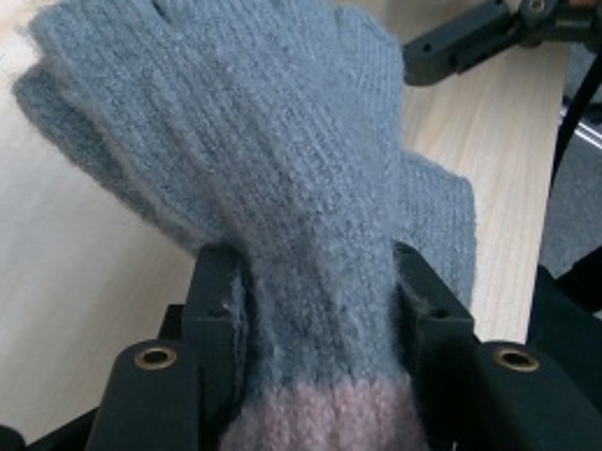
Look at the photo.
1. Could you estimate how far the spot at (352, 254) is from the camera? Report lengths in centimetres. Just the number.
8.6
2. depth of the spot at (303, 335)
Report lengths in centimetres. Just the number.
8.3
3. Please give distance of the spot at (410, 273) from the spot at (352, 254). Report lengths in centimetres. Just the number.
1.4
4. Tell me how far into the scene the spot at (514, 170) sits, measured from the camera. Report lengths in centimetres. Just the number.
26.0
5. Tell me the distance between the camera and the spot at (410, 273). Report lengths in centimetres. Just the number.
9.4
